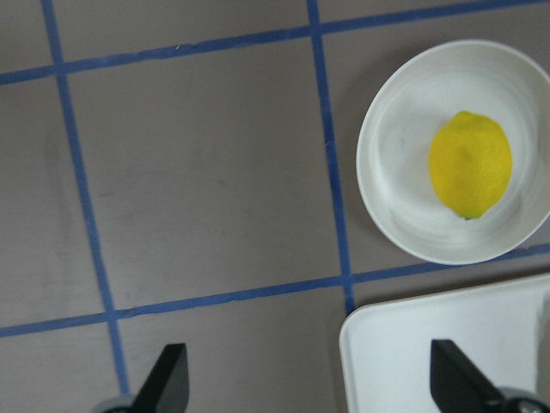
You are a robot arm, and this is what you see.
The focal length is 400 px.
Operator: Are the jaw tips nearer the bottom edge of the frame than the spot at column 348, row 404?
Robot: no
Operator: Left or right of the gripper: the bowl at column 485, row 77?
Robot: right
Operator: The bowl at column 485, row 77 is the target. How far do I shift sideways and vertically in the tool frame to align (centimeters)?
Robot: right 18.2, up 15.3
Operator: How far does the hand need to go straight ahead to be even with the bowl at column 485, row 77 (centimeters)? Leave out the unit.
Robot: 22.9
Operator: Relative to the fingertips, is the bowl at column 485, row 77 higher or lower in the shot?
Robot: higher
